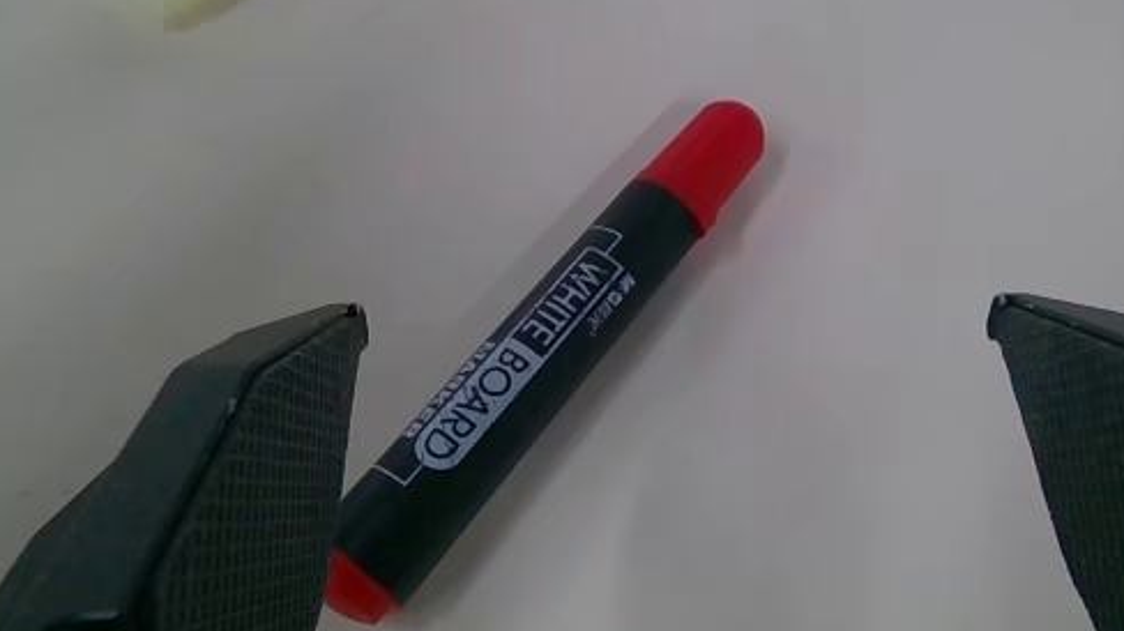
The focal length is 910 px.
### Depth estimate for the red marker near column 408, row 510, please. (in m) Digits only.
0.147

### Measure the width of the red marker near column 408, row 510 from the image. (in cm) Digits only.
1.8

